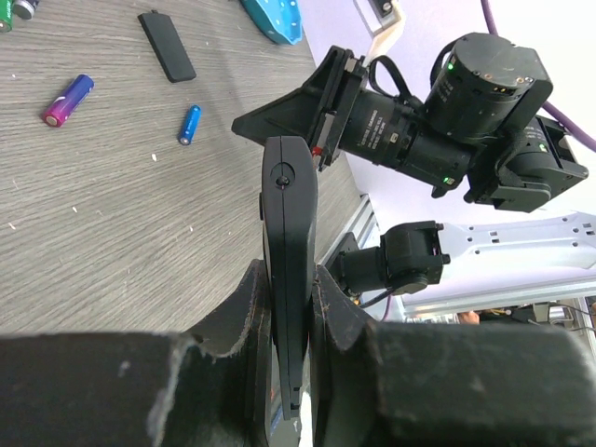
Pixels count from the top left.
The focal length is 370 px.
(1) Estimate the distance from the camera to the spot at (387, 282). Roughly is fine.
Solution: That's 0.50 m.
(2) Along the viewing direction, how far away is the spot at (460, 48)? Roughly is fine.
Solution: About 0.24 m.
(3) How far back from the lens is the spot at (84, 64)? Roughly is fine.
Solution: It's roughly 0.24 m from the lens.
